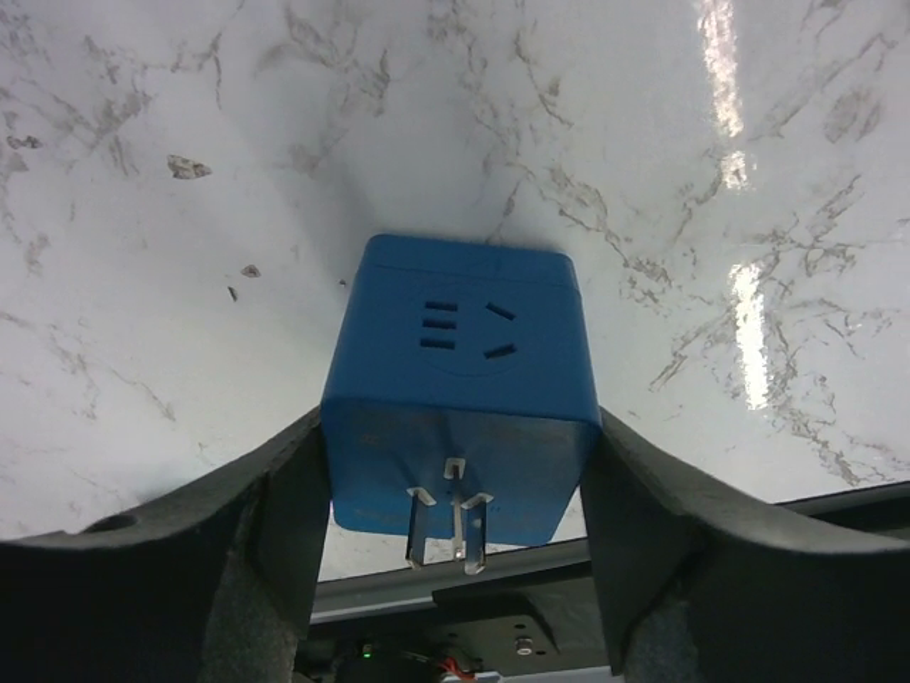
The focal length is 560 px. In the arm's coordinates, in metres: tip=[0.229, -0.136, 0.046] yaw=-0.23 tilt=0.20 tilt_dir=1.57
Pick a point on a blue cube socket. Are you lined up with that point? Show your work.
Blue cube socket: pixel (462, 413)
Where the gripper would land: (456, 413)
Gap right in the picture ≈ 0.004 m
Gap up in the picture ≈ 0.024 m
Picture right, in the arm's axes = (cos(yaw), sin(yaw)) = (cos(-0.23), sin(-0.23)) = (0.974, -0.228)
Picture up, in the arm's axes = (-sin(yaw), cos(yaw)) = (0.228, 0.974)
Move = gap right · picture right + gap up · picture up = 0.004 · (0.974, -0.228) + 0.024 · (0.228, 0.974) = (0.009, 0.022) m
Goal = tip + move = (0.229, -0.136) + (0.009, 0.022) = (0.238, -0.114) m
Distance to move = √(0.009² + 0.022²) = 0.024 m
Lined up (within 0.02 m)? 0.024 ≥ 0.02, so no
